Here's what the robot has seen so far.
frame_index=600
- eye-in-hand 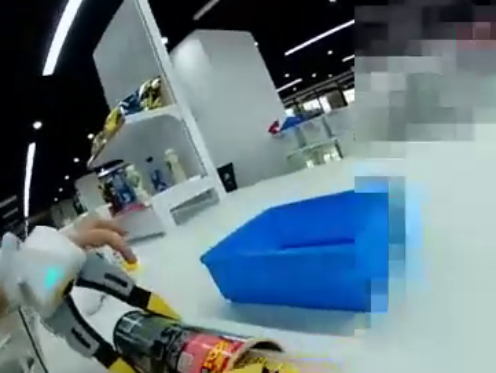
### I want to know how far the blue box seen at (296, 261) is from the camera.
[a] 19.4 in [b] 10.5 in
[b] 10.5 in

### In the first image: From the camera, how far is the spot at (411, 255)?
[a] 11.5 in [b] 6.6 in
[a] 11.5 in

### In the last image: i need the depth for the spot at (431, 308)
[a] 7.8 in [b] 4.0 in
[a] 7.8 in

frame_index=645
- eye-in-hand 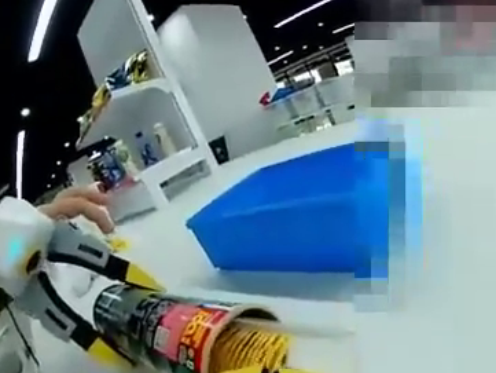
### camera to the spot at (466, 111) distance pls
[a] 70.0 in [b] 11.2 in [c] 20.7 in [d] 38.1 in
[c] 20.7 in

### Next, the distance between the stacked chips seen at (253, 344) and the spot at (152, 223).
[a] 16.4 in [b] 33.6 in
[b] 33.6 in

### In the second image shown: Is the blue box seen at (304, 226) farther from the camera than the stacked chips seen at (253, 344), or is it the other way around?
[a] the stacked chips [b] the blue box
[b] the blue box

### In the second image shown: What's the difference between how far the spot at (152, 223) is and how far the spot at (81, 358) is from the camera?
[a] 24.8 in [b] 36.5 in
[a] 24.8 in

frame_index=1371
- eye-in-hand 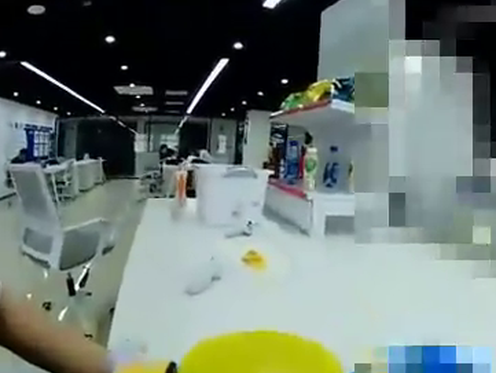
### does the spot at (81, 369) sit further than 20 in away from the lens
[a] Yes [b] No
[b] No

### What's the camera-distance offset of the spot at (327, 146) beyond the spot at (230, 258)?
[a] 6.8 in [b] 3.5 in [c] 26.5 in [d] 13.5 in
[c] 26.5 in

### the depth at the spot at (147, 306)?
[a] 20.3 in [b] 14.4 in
[a] 20.3 in

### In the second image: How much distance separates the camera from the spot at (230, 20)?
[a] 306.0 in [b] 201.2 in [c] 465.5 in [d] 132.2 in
[d] 132.2 in

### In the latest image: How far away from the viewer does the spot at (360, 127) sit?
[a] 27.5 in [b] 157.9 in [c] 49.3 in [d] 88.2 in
[c] 49.3 in

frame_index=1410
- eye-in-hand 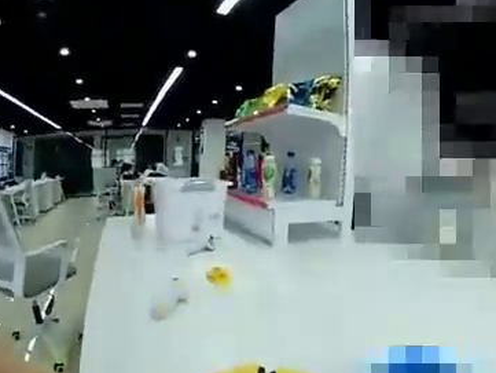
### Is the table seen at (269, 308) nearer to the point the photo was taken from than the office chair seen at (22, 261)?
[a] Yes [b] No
[a] Yes

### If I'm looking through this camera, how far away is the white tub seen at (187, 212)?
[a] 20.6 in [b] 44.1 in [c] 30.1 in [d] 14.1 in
[b] 44.1 in

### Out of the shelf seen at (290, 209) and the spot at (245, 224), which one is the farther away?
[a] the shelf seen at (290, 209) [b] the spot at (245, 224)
[b] the spot at (245, 224)

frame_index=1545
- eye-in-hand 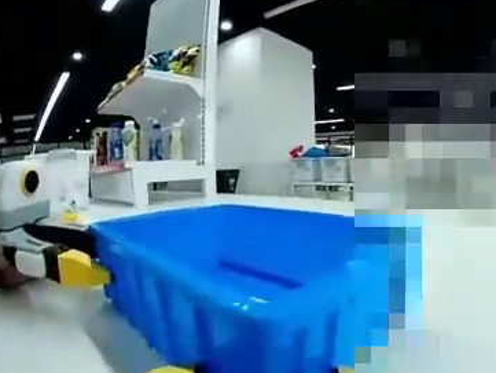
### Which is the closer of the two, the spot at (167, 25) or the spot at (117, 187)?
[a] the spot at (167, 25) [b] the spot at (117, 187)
[b] the spot at (117, 187)

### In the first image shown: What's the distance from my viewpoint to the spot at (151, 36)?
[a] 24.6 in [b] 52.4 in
[b] 52.4 in

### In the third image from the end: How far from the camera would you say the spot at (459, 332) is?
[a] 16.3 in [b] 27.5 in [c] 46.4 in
[a] 16.3 in

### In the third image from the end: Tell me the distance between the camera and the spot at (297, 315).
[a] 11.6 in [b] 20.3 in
[b] 20.3 in

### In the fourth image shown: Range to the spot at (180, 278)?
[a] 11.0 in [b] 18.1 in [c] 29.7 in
[c] 29.7 in

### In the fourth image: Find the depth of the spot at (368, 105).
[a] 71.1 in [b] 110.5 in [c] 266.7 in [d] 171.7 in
[b] 110.5 in

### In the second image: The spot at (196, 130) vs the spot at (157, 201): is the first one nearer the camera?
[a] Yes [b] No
[b] No

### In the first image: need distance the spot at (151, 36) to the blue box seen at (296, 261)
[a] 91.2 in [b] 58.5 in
[b] 58.5 in

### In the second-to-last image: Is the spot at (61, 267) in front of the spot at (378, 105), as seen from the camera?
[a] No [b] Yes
[b] Yes

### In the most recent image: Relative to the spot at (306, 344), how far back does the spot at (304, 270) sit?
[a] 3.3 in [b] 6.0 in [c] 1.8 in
[b] 6.0 in

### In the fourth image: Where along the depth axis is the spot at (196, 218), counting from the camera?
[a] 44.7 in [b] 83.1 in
[a] 44.7 in

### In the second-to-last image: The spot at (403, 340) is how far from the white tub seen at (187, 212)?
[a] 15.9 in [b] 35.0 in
[b] 35.0 in

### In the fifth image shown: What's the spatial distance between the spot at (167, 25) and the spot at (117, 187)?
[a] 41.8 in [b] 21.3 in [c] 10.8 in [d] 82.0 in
[a] 41.8 in

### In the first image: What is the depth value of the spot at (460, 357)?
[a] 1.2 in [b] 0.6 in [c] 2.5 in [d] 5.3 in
[d] 5.3 in

